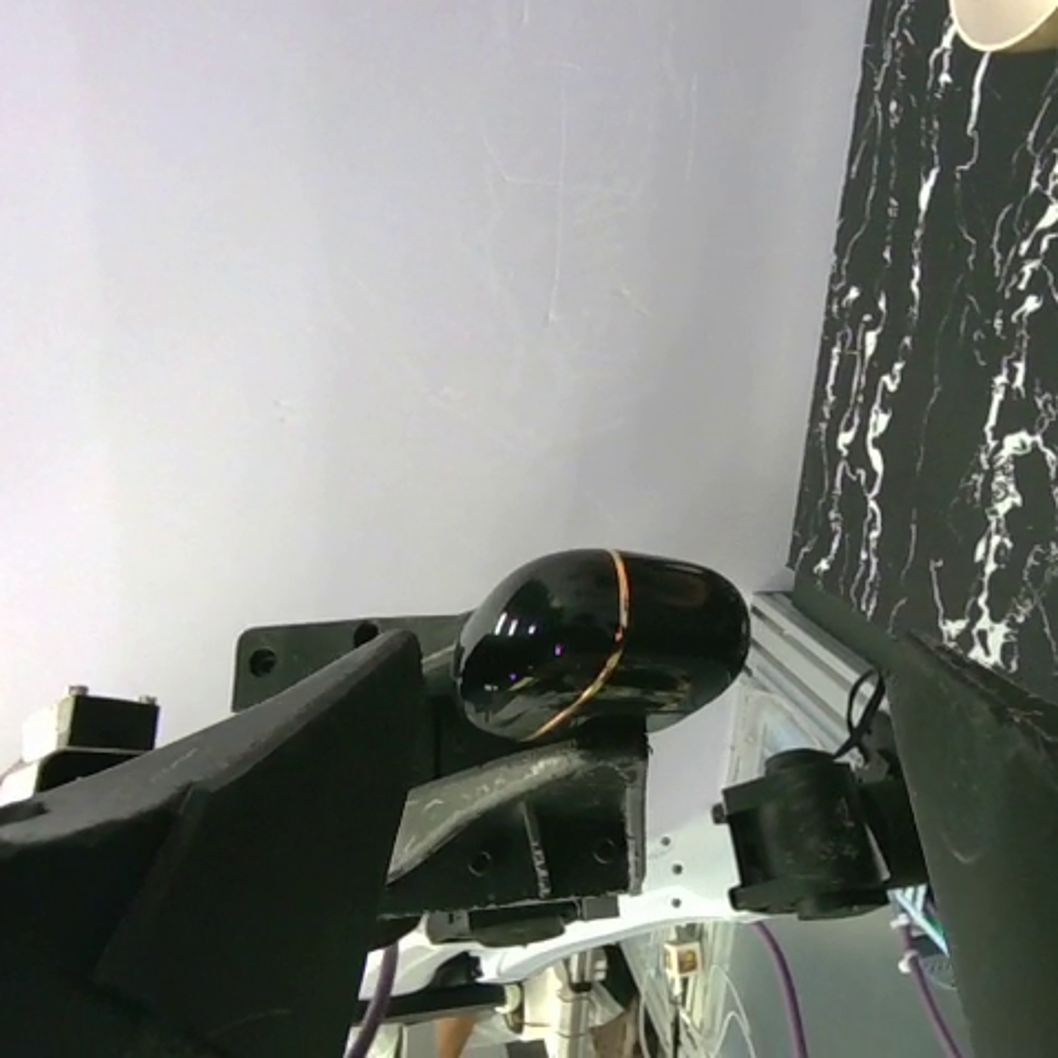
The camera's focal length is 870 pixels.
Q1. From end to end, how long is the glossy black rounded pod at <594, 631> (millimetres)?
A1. 49 mm

